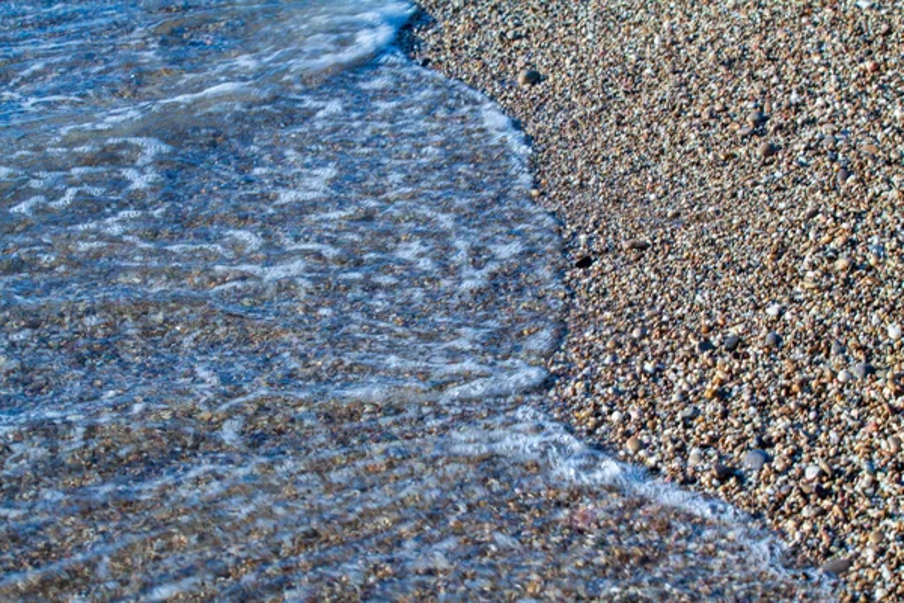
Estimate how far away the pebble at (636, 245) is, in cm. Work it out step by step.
Edges: (622, 244), (650, 245)
True span ~ 13.9 cm
Span in pixels = sqrt((650 - 622)**2 + (245 - 244)**2) = 28 px
Focal length ~ 1010 px
Distance from the camera = focal length * true span / span in pixels = 1010 * 13.9 / 28 = 501.4 cm
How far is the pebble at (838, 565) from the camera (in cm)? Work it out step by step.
Edges: (821, 566), (850, 566)
True span ~ 9.6 cm
Span in pixels = 850 - 821 = 29 px
Distance from the camera = focal length * true span / span in pixels = 1010 * 9.6 / 29 = 334.3 cm
